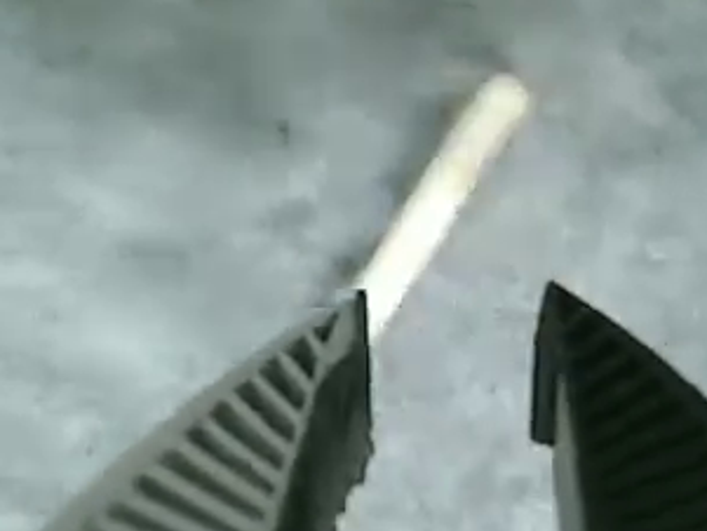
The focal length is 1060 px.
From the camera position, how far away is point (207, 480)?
101 millimetres

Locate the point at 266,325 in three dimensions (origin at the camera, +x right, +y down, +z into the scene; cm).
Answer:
(-1.4, 1.0, 17.7)

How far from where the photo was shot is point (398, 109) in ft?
0.521

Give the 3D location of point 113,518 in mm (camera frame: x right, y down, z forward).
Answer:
(-20, 22, 97)

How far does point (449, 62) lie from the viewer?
6.07 inches

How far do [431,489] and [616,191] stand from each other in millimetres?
63

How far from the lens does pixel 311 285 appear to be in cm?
17.3

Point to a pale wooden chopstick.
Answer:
(433, 198)

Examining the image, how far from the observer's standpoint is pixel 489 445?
7.18 inches

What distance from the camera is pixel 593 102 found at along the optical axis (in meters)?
0.153

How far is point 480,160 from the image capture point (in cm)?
15.5

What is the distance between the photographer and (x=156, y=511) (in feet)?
0.319
